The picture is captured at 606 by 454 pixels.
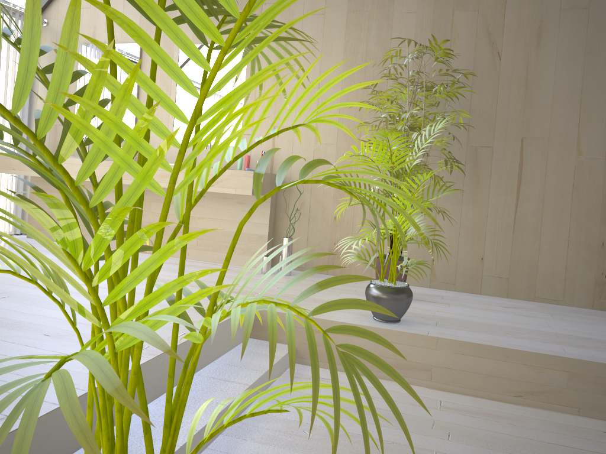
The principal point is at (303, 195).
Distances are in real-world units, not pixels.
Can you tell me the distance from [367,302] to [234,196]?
3.70m

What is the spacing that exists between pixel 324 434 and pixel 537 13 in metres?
3.22

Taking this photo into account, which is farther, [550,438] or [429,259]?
[429,259]

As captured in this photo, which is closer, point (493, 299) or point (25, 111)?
point (493, 299)

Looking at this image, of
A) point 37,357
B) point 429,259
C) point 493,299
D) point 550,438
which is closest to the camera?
point 37,357

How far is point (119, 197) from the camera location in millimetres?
688

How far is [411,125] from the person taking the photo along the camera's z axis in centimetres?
335

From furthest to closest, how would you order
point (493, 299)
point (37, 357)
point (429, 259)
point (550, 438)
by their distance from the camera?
point (429, 259) > point (493, 299) > point (550, 438) > point (37, 357)

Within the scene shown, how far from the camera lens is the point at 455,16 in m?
3.90

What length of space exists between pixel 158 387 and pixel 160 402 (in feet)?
0.19

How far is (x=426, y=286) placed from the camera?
156 inches

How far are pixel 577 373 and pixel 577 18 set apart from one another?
97.8 inches

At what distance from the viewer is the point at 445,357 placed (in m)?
2.61

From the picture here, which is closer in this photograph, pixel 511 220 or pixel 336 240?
pixel 511 220

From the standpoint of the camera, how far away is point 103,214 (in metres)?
0.74

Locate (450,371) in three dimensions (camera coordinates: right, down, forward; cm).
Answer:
(73, 88, 261)

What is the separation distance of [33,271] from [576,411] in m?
2.60

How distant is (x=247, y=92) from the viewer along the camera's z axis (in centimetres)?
66

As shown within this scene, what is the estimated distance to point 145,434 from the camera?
0.72 m

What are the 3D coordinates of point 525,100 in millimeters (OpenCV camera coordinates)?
(1595, -681, 3760)

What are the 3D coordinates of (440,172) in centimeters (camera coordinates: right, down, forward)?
(103, -17, 393)

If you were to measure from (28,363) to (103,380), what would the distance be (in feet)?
0.41

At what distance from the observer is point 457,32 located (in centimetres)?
390
